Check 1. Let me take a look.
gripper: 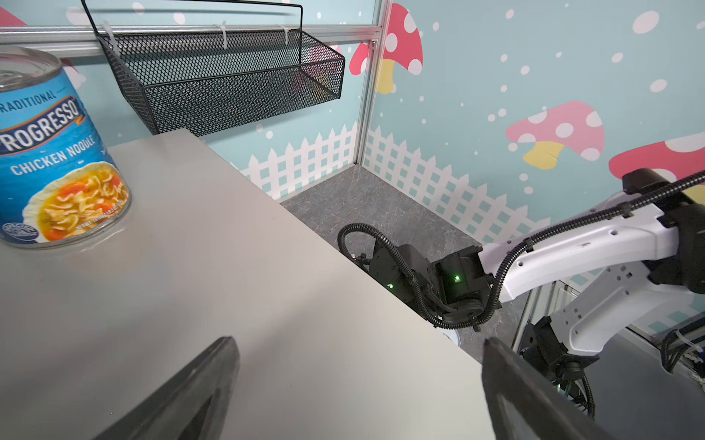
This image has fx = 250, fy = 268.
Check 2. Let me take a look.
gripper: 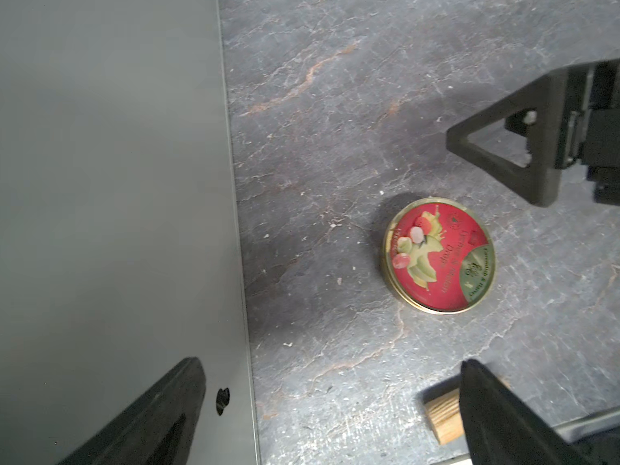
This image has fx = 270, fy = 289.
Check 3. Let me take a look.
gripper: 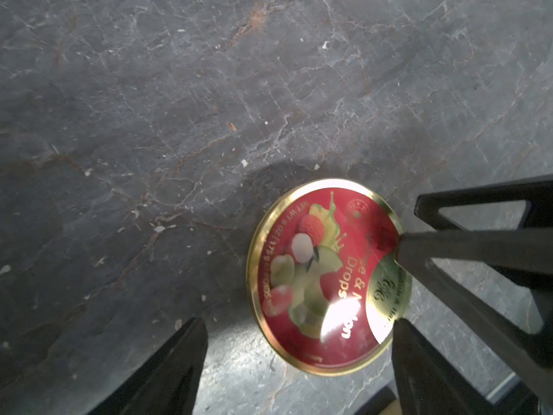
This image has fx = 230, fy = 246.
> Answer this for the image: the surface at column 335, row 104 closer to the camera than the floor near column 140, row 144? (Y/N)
N.
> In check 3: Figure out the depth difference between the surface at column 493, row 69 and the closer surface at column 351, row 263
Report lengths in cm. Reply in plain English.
9.3 cm farther.
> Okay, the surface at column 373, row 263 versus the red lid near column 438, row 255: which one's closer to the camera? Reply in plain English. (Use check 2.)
That would be the red lid near column 438, row 255.
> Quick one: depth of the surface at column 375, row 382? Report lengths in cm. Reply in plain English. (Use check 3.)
It's 16.7 cm away.
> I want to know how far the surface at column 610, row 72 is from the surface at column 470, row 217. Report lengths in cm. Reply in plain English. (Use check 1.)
They're about 45.6 cm apart.
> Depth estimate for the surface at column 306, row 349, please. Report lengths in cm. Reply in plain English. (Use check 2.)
26.6 cm.
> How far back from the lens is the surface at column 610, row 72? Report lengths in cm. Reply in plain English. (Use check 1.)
It's 49.8 cm away.
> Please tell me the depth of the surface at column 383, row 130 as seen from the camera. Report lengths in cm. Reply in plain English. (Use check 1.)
About 92.7 cm.
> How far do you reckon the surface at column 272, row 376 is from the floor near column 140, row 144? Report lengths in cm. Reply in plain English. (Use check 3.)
~16.0 cm
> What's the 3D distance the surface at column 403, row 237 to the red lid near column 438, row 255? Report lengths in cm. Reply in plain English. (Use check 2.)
About 3.4 cm, straight-line.
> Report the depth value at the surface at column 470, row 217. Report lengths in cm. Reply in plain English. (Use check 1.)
Close to 83.3 cm.
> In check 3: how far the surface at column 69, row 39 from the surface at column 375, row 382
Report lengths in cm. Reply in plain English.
About 28.8 cm, straight-line.
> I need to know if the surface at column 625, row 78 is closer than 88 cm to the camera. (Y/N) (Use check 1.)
Y.
